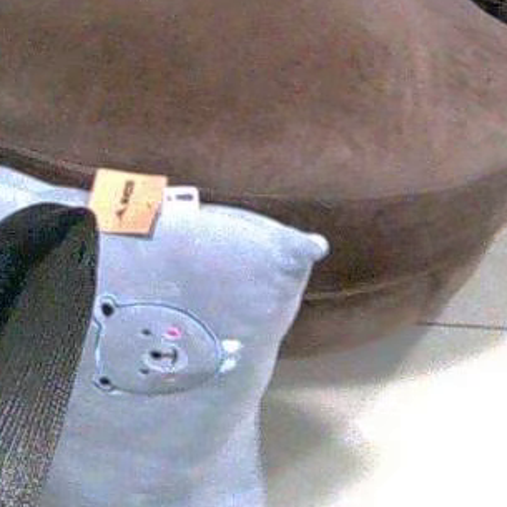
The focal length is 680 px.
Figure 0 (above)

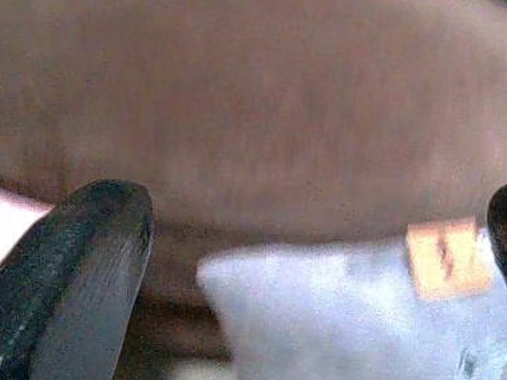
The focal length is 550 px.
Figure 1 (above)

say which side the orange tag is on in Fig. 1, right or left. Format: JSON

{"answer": "right"}

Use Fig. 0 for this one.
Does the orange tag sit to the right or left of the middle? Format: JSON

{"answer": "left"}

